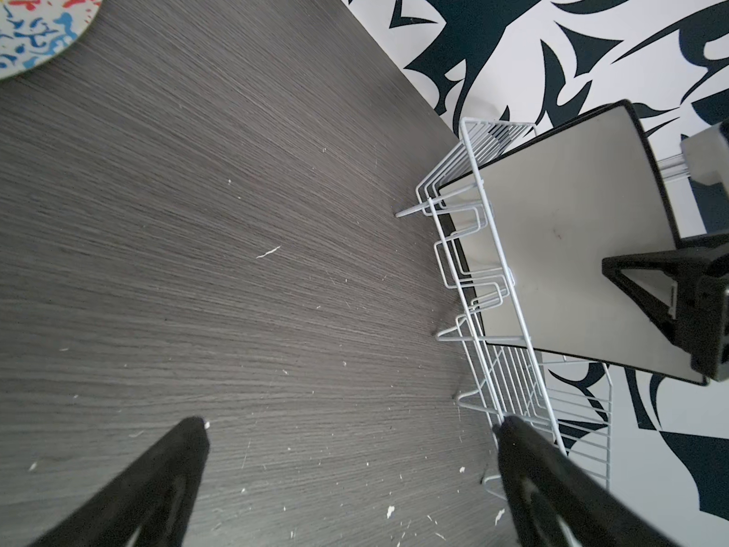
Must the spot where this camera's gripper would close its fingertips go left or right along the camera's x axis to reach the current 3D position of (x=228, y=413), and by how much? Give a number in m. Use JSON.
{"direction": "left", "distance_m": 0.081}

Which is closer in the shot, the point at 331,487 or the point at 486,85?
the point at 331,487

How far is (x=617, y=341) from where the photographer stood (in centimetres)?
30.6

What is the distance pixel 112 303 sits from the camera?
158mm

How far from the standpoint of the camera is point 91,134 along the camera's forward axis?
162mm

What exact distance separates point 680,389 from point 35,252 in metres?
0.88

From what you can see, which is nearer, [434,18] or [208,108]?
[208,108]

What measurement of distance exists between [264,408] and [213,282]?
0.293 feet

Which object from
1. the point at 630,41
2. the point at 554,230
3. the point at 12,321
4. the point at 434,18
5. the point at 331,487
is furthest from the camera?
the point at 630,41

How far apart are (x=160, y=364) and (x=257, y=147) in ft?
0.54

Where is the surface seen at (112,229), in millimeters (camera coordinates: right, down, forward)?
(-141, -23, 163)

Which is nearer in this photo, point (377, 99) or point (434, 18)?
point (377, 99)

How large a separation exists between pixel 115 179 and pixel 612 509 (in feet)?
0.78

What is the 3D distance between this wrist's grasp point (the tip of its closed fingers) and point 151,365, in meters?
0.13

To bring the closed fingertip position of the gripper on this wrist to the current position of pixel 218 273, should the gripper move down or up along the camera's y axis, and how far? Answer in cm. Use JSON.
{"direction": "up", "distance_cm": 4.7}

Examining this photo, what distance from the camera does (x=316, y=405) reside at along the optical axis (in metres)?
0.24

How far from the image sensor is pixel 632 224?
26.6 cm

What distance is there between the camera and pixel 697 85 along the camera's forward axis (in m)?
0.51

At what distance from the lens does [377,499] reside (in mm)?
275

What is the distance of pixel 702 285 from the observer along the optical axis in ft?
0.66

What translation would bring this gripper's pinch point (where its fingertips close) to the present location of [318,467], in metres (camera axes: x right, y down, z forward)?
(-0.030, 0.091, 0.141)

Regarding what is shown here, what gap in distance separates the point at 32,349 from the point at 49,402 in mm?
24

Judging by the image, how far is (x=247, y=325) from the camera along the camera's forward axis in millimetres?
212

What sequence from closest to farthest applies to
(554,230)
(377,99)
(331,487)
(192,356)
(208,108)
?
(192,356) < (208,108) < (331,487) < (554,230) < (377,99)

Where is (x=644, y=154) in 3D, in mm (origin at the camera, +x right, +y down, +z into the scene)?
(211, -85, 240)

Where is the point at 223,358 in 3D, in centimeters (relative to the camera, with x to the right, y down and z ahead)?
(-9.2, 5.2, 19.7)

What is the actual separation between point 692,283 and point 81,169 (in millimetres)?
374
